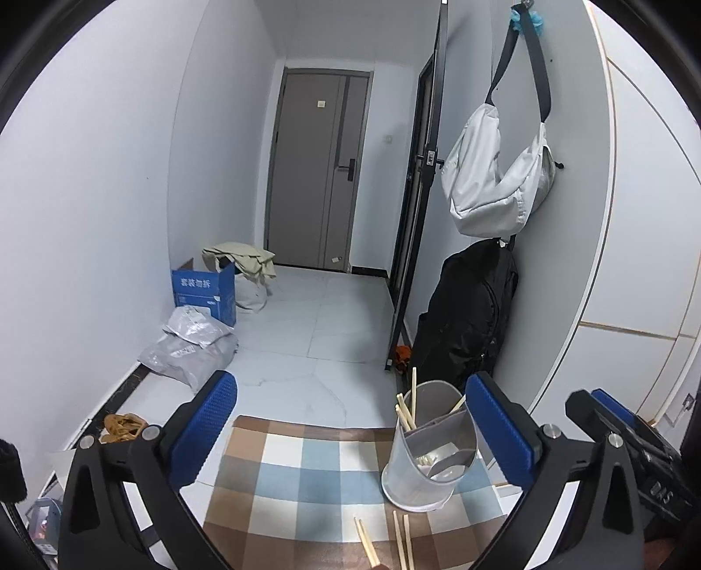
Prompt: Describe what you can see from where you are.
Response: A table with a brown, blue and white checked covering is in front of you, with a pale container and some thin sticks on it. Beyond it, a white-walled hallway with a pale tiled floor leads to a closed grey door. Bags and a blue box sit along the left wall, while a white bag and a black bag are on the right.

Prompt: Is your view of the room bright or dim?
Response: Bright and evenly lit

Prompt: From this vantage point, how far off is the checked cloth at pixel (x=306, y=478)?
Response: Roughly 14 inches

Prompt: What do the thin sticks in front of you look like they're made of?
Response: Wood or bamboo

